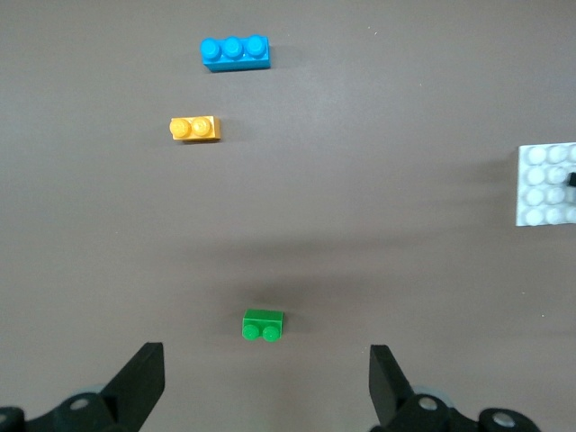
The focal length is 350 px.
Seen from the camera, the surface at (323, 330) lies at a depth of 23.4 inches.
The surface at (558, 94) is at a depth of 20.6 inches.
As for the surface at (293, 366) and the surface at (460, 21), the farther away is the surface at (293, 366).
